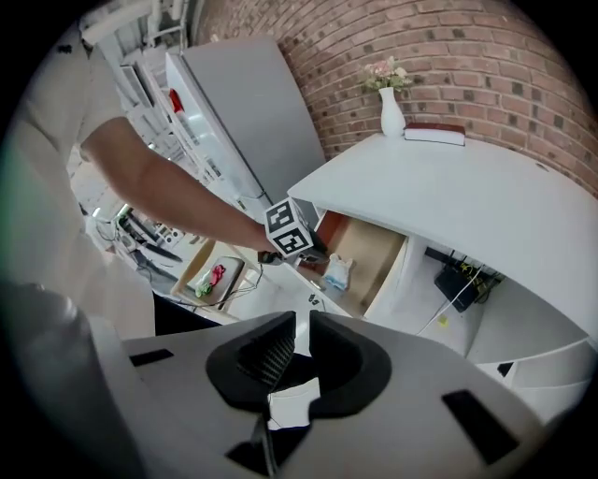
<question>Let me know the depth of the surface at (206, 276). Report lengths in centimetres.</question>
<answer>90.8cm or so.</answer>
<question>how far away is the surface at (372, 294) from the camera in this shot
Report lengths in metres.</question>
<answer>Somewhere near 0.406m.</answer>
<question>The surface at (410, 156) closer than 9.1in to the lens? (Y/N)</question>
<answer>N</answer>
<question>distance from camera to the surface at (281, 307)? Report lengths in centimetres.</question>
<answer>It's about 104.4cm away.</answer>
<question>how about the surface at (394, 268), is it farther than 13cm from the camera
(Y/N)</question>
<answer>Y</answer>
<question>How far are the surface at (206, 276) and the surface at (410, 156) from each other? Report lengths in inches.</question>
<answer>50.6in</answer>
